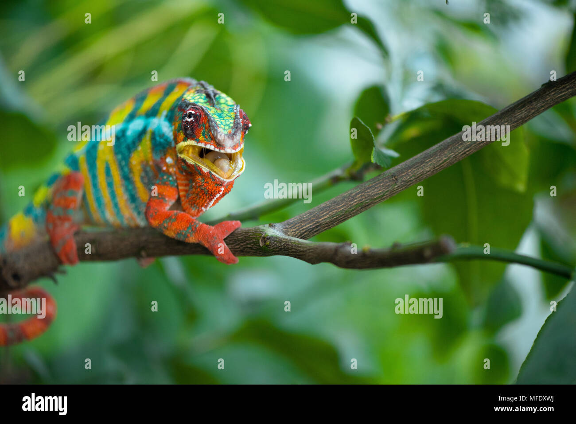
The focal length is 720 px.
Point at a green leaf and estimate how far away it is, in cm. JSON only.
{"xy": [469, 188], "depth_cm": 33.0}
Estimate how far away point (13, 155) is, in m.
0.402
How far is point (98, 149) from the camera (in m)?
0.321
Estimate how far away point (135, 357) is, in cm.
40.1
